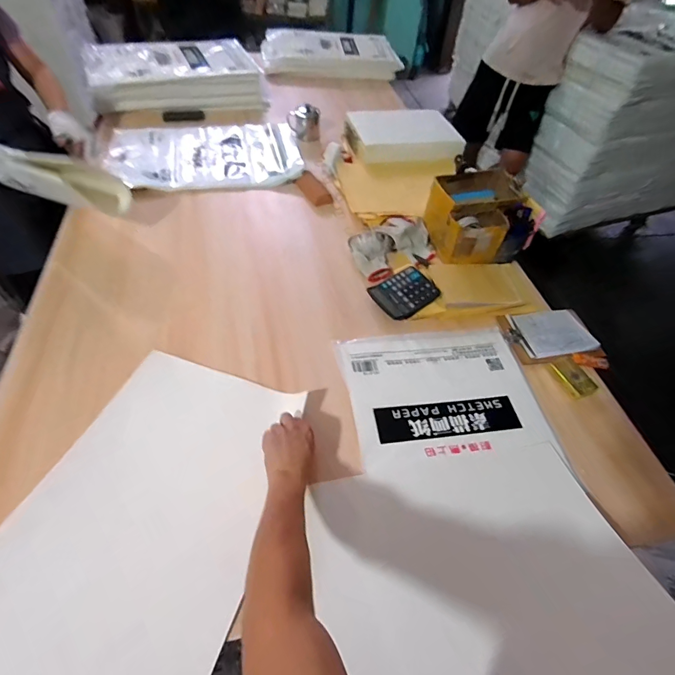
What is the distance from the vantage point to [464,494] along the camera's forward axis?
68.3cm

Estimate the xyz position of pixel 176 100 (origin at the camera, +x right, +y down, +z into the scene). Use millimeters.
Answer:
(-600, -880, 1480)

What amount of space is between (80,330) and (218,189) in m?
0.596

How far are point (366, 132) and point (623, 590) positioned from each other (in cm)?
135.2

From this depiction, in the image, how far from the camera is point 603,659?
0.538 meters

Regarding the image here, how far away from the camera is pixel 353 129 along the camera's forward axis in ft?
4.537

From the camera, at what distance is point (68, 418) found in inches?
29.63

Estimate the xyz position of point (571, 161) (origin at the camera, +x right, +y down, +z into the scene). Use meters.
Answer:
(1.181, -0.889, 2.009)

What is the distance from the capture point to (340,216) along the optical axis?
1.153 m

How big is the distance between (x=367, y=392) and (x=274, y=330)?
0.847 feet

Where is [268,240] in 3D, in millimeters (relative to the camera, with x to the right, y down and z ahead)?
(-189, -268, 1096)

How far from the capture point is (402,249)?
1072 mm

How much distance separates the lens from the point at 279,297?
0.961m

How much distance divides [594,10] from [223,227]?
5.947 feet

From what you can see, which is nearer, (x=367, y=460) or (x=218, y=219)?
(x=367, y=460)

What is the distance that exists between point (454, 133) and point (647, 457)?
1159 millimetres

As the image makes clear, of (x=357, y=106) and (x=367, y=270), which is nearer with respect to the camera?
(x=367, y=270)

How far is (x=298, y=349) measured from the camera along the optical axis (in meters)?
0.872

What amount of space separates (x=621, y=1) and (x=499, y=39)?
468mm

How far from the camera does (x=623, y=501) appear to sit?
0.723 meters

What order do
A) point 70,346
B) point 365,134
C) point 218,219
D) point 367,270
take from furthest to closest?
point 365,134, point 218,219, point 367,270, point 70,346

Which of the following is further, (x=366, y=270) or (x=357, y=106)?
(x=357, y=106)

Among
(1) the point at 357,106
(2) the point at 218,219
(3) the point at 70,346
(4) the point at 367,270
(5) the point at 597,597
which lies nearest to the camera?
(5) the point at 597,597
